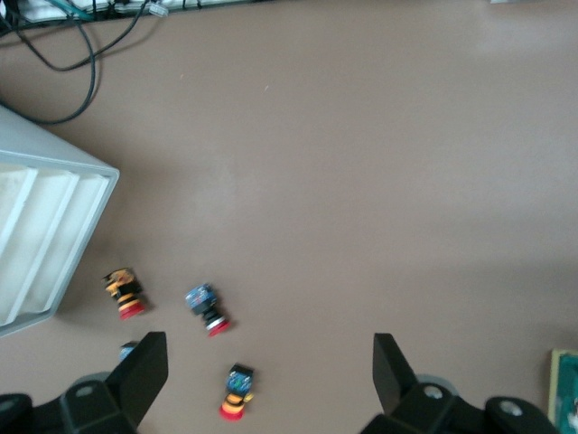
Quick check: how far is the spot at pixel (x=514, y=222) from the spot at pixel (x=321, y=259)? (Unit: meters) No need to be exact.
0.28 metres.
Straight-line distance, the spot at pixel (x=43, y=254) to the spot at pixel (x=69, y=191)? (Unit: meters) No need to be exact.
0.10 metres.
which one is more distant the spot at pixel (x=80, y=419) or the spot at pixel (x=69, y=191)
The spot at pixel (x=69, y=191).
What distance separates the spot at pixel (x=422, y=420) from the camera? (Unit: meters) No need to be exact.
0.09 metres.
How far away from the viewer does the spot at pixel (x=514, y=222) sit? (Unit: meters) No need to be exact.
0.49 metres.
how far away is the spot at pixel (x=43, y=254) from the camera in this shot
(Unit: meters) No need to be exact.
0.51 metres.
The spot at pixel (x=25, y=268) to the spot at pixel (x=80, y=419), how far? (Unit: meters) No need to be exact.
0.52 metres.
